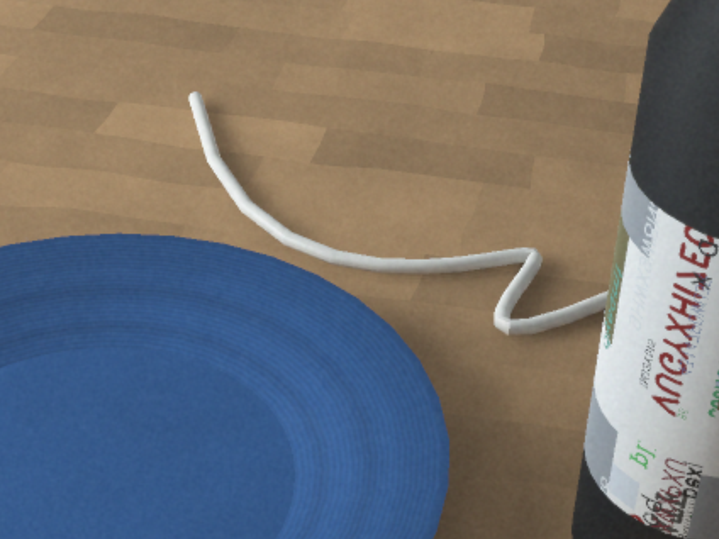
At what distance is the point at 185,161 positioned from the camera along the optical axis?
0.66 m

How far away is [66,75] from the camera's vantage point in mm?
728

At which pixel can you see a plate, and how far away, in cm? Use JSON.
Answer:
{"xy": [78, 499], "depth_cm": 47.5}

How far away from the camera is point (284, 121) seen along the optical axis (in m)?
0.69

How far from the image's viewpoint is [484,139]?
0.68 meters

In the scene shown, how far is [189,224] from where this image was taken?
0.62 m

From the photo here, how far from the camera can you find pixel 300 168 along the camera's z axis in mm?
658
